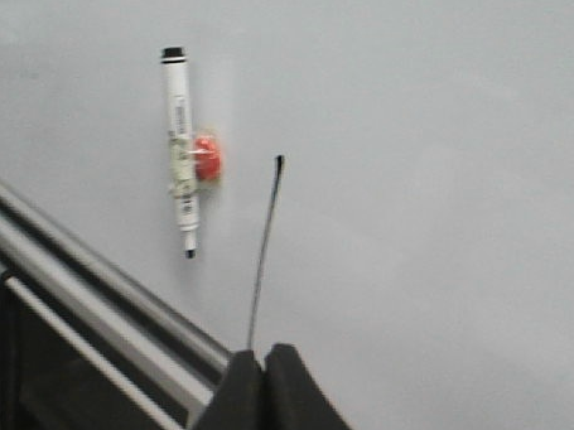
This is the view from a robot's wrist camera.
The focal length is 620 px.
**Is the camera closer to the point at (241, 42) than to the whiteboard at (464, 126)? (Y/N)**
N.

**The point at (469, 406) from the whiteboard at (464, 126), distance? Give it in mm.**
147 mm.

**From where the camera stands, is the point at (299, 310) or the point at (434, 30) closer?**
The point at (434, 30).

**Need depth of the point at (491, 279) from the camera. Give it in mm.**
306 mm.

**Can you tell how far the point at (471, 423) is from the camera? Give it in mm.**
332 mm.

